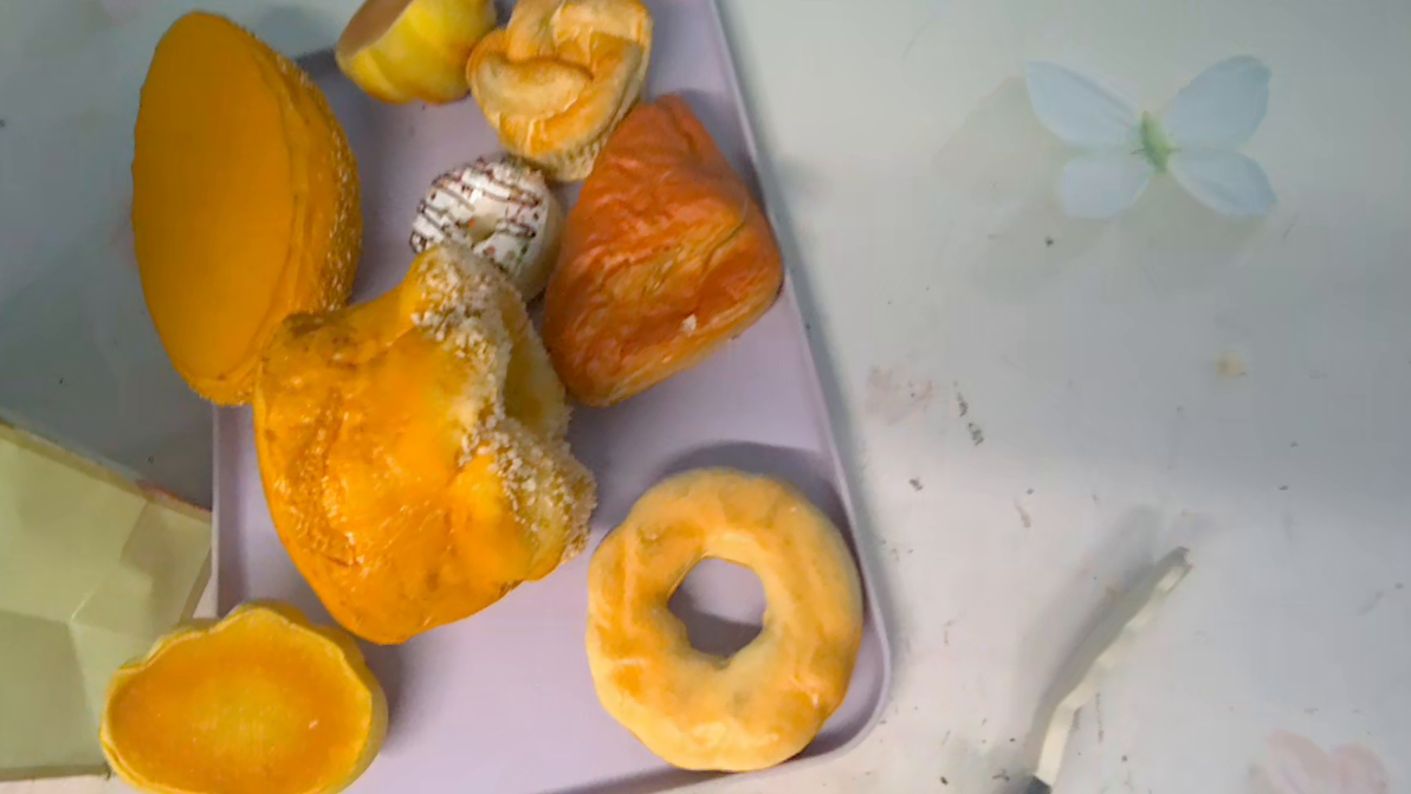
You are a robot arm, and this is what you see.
Q1. Trimming the image from the bottom edge upward, which of the flat-topped bun at x=243, y=705 or the small bun at x=420, y=19 stays visible longer?
A1. the small bun

Q2. If the brown pastry were nudged slightly to the right from the camera's view, would the brown pastry and the small bun at x=420, y=19 end up closer together or further apart?
A2. further apart

Q3. Panning a tight window horizontally from the twisted roll toward the flat-topped bun at x=243, y=705: is that a pan to the right or left?
A3. left

Q4. Which horizontal direction in the camera image points from the long oval loaf toward the doughnut: right or left?
A4. right

Q5. From the camera's view, which side of the small bun at x=420, y=19 should I push, left or right, to slide it away from the brown pastry?
A5. right

Q6. To drag a cursor across this photo from the long oval loaf to the speckled ball, which way would you move the mouse, right or left?
A6. right

